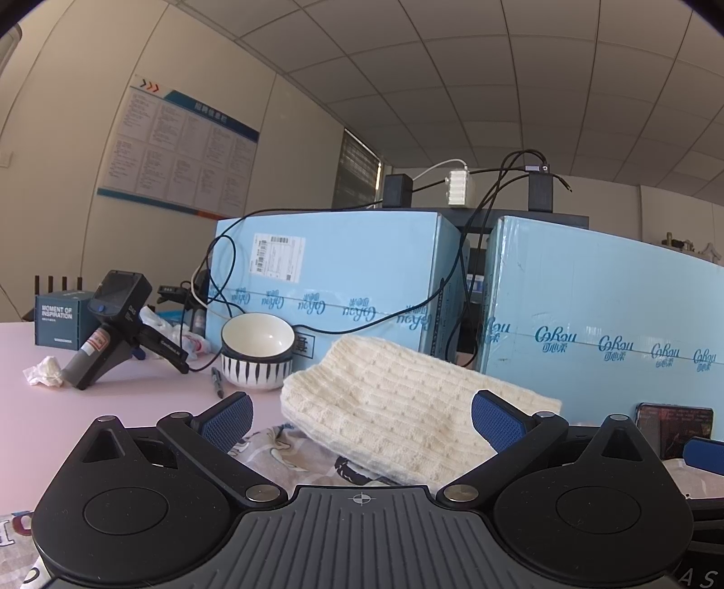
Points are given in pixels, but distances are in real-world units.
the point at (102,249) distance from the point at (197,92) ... 1.18 m
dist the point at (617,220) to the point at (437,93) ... 2.56 m
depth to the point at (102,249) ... 1.36 m
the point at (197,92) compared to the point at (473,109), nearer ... The point at (197,92)
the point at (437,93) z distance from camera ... 2.37 m
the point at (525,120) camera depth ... 2.47 m
